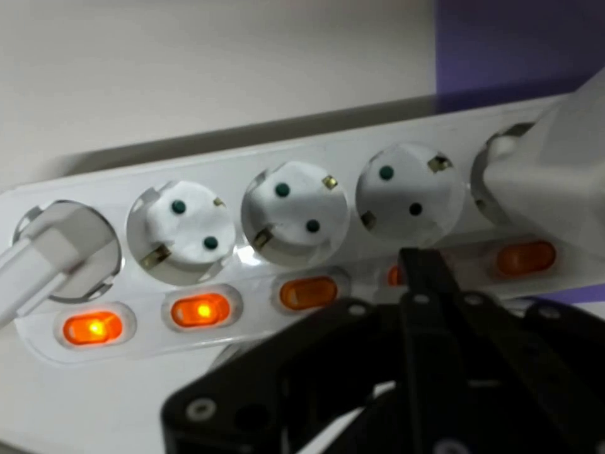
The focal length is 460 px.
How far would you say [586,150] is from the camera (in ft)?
0.35

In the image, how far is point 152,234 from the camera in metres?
0.19

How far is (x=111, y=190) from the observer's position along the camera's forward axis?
17.0cm

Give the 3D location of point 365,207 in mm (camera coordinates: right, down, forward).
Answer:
(25, -8, 181)

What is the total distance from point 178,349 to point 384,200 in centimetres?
10.0

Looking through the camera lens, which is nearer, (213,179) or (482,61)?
(213,179)

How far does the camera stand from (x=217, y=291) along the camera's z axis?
0.18 m

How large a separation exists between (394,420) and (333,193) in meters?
0.10

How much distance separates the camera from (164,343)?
7.28 inches

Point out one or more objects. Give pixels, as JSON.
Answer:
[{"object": "half-covered switch", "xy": [394, 276]}]

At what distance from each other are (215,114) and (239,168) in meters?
0.05

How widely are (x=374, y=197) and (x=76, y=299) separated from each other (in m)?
0.12

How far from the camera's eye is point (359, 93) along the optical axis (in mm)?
197

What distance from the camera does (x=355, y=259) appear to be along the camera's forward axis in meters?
0.17

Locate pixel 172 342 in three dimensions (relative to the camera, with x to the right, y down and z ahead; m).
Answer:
(-0.050, 0.045, 0.185)

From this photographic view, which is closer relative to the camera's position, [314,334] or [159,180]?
[314,334]

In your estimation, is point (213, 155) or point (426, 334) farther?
point (213, 155)

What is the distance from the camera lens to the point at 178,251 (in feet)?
0.63
